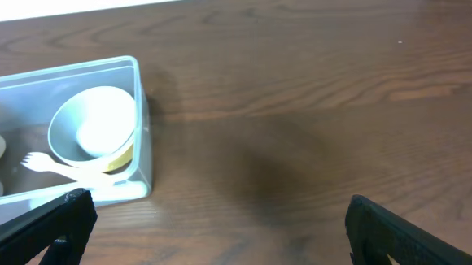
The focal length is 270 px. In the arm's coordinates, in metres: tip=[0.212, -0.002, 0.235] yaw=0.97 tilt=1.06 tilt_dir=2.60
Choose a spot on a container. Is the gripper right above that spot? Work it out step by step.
Container: at (17, 101)
Where the gripper would land: below the image
Gap right in the image ≈ -0.320 m
Gap up in the image ≈ 0.219 m
Image right, in the arm's axes = (cos(yaw), sin(yaw)) = (cos(0.97), sin(0.97)) = (0.565, 0.825)
Image up, in the arm's axes = (-sin(yaw), cos(yaw)) = (-0.825, 0.565)
Move = gap right * image right + gap up * image up = -0.320 * (0.565, 0.825) + 0.219 * (-0.825, 0.565) = (-0.361, -0.140) m
New position = tip + move = (0.212, -0.002) + (-0.361, -0.140) = (-0.149, -0.142) m
Distance to move = sqrt((-0.361)^2 + (-0.140)^2) = 0.387 m
Lined up (within 0.02 m)? 0.387 >= 0.02, so no
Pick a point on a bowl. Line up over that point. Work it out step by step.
Bowl: at (93, 123)
Where the gripper would land: below the image
Gap right in the image ≈ -0.209 m
Gap up in the image ≈ 0.195 m
Image right, in the arm's axes = (cos(yaw), sin(yaw)) = (cos(0.97), sin(0.97)) = (0.565, 0.825)
Image up, in the arm's axes = (-sin(yaw), cos(yaw)) = (-0.825, 0.565)
Move = gap right * image right + gap up * image up = -0.209 * (0.565, 0.825) + 0.195 * (-0.825, 0.565) = (-0.279, -0.062) m
New position = tip + move = (0.212, -0.002) + (-0.279, -0.062) = (-0.067, -0.064) m
Distance to move = sqrt((-0.279)^2 + (-0.062)^2) = 0.286 m
Lined up before moving (within 0.02 m)? 0.286 >= 0.02, so no
